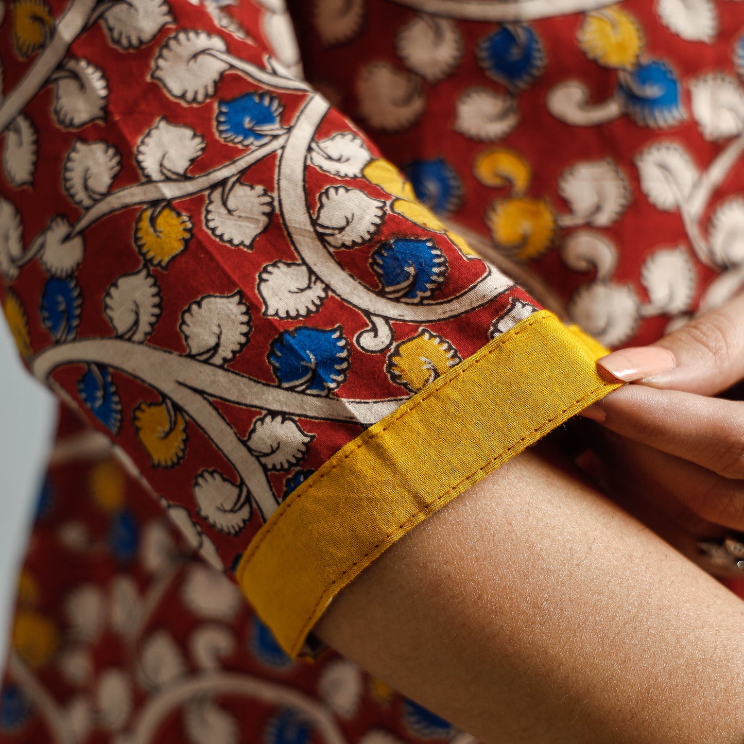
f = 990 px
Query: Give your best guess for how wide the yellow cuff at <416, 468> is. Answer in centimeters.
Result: To fit around the yellow cuff at <416, 468>, the fingers should spread 2.9 cm.
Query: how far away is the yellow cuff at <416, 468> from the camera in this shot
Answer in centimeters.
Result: The camera sees the yellow cuff at <416, 468> at a depth of 27.4 cm.
